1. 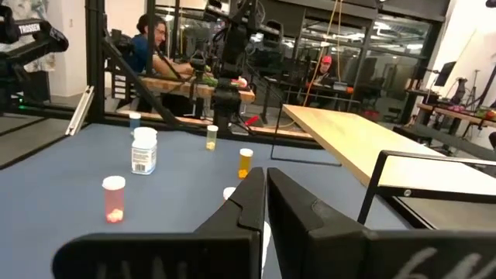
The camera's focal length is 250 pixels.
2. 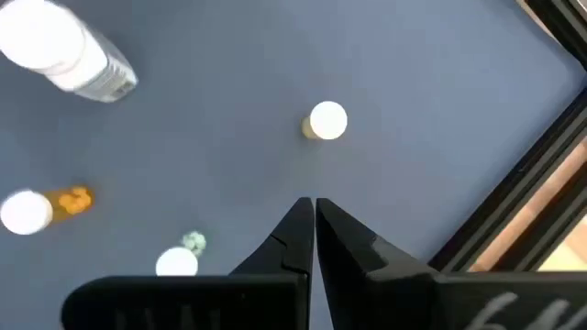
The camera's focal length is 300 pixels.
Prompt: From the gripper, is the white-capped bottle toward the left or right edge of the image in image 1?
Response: left

